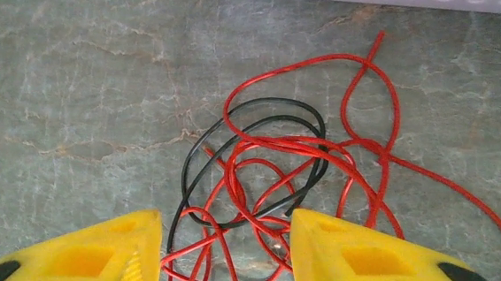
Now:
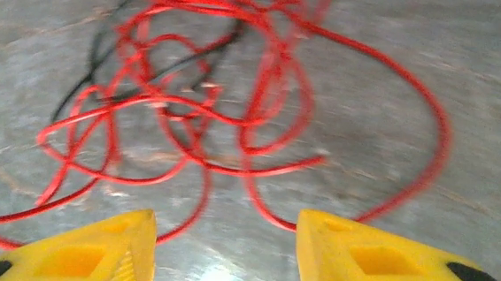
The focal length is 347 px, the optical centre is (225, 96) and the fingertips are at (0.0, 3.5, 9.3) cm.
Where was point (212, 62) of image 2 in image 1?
[299, 184]
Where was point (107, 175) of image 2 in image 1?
out of view
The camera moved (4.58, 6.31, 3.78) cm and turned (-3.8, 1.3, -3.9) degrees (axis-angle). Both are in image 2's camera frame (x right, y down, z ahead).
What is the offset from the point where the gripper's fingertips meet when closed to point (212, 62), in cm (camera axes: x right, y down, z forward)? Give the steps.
Match in image 1: (299, 184)
Lens distortion: small
Corrected for the turn = (299, 184) rotated by (3.8, -1.3, 3.9) degrees = (285, 164)
Shift in y = 164 - 62 = 102 px
Pixels from centre = 164 - 96 = 68 px
Depth = (focal length * move down - pixels from centre * move ahead) / shift = (347 * 6.31 - 68 * 3.78) / 102 = (2189.57 - 257.04) / 102 = 1932.53 / 102 = 18.9 cm
Right of the camera = (x - centre x) * depth / focal length = (212 - 225) * 18.9 / 347 = -0.7 cm
Down from the camera = (y - centre y) * depth / focal length = (62 - 96) * 18.9 / 347 = -1.9 cm
From the fingertips = (right, down, depth) - fingertips = (-0.7, -1.9, 18.9) - (0.0, 3.5, 9.3) = (-0.7, -5.4, 9.6) cm
Between the fingers? no
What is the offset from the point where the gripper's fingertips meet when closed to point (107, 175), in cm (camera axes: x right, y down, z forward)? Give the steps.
Match in image 1: out of view, so can't triangulate
Depth: about 20.0 cm
Right of the camera = (x - centre x) * depth / focal length = (107 - 225) * 20.0 / 347 = -6.8 cm
Down from the camera = (y - centre y) * depth / focal length = (175 - 96) * 20.0 / 347 = 4.6 cm
From the fingertips = (right, down, depth) - fingertips = (-6.8, 4.6, 20.0) - (0.0, 3.5, 9.3) = (-6.8, 1.1, 10.7) cm
Between the fingers? no
